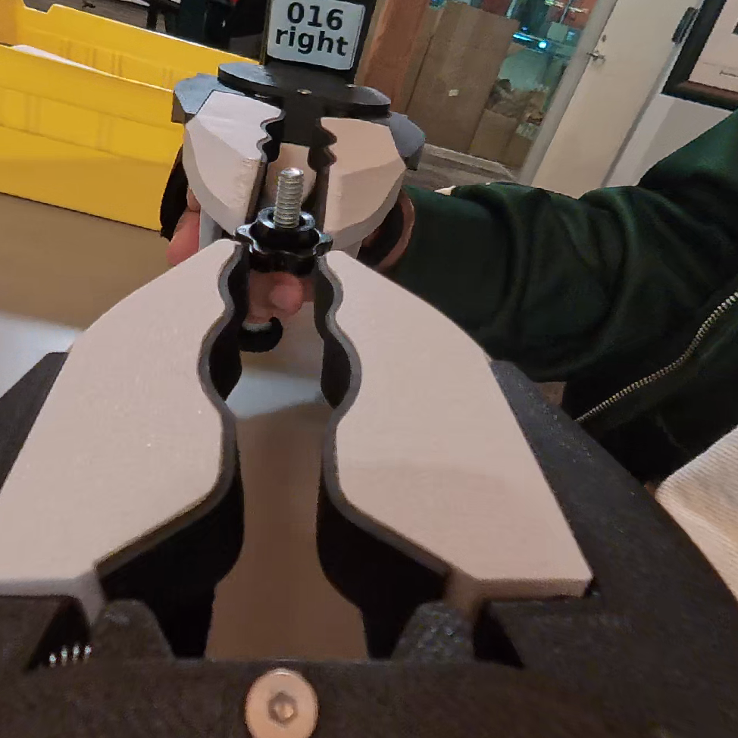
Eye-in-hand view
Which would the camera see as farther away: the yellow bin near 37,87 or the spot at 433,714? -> That's the yellow bin near 37,87.
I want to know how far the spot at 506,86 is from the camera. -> It's roughly 4487 mm from the lens.
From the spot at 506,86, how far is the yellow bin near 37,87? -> That's roughly 4754 mm.
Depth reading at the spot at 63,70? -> Looks like 328 mm.
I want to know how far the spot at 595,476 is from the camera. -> About 81 mm.
